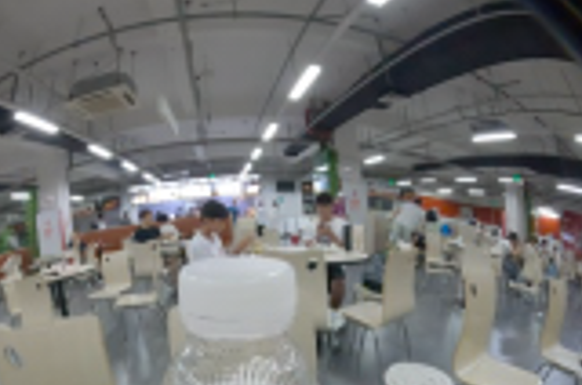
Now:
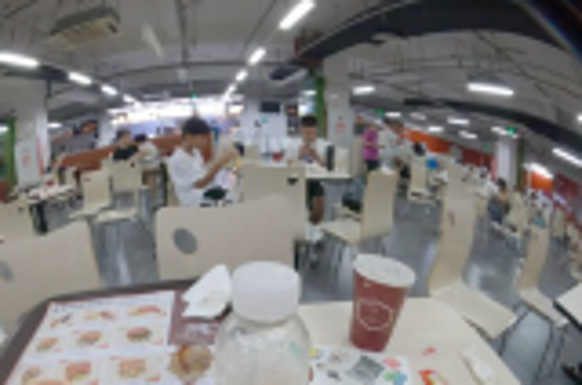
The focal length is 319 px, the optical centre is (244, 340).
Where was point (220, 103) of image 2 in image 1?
[237, 183]
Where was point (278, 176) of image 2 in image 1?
[297, 260]
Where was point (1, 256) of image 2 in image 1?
[10, 341]
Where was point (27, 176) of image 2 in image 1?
[49, 249]
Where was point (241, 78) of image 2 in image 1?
[257, 155]
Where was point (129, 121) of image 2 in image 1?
[150, 201]
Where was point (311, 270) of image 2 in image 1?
[332, 357]
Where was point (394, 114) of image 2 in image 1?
[405, 182]
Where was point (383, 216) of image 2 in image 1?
[405, 295]
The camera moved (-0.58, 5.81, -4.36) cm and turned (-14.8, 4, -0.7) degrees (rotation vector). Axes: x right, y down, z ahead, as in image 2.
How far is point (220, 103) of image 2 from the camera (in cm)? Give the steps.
Same point in image 1: (237, 183)
Lens distortion: too large to triangulate
Depth ≈ 579.2 cm
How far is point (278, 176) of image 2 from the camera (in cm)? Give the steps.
Same point in image 1: (297, 260)
Lens distortion: too large to triangulate
Depth ≈ 155.3 cm
